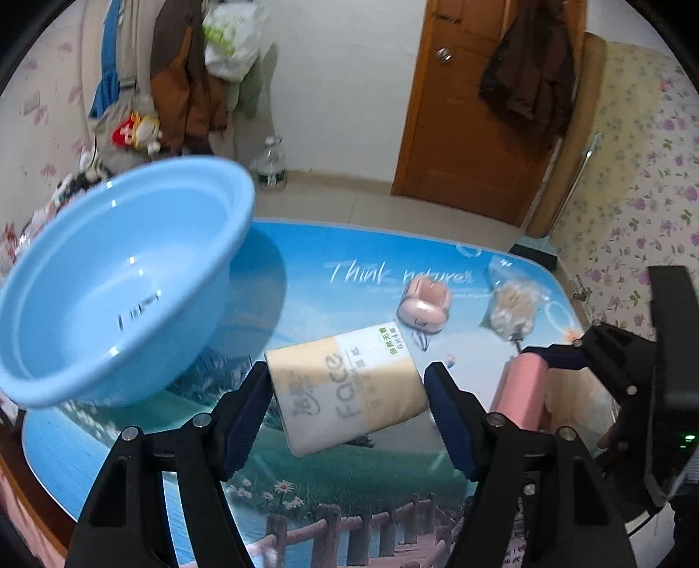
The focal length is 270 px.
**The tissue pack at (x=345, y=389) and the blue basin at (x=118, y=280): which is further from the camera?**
blue basin

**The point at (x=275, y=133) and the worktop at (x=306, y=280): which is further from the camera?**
point at (x=275, y=133)

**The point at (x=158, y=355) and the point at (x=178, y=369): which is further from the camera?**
point at (x=178, y=369)

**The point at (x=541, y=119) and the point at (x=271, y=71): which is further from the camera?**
point at (x=271, y=71)

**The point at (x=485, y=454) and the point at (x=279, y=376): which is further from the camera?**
point at (x=279, y=376)

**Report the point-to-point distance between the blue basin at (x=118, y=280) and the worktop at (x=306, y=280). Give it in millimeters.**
216

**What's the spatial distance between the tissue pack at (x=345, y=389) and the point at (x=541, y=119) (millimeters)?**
1505

